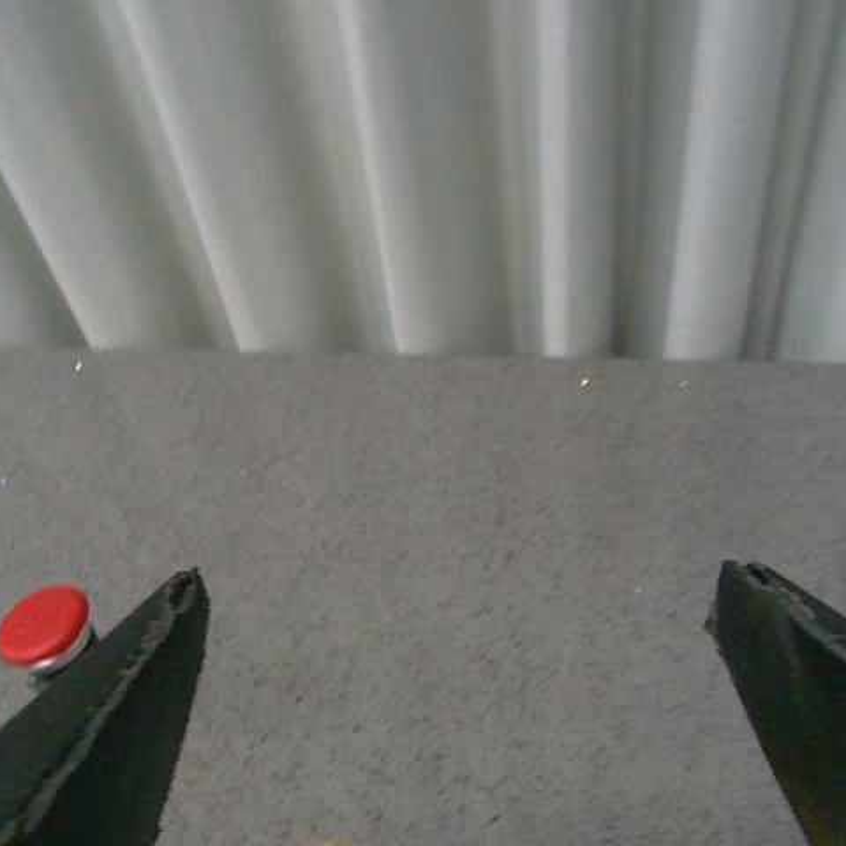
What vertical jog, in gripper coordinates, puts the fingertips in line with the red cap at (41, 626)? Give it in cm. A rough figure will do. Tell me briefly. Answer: You'd move 15 centimetres down.
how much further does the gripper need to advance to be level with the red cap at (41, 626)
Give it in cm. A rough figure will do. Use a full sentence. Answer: The axial distance from the jaws to the red cap at (41, 626) is 14 centimetres.
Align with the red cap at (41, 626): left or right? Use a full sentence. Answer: Compared with the jaws, the red cap at (41, 626) is off to the left.
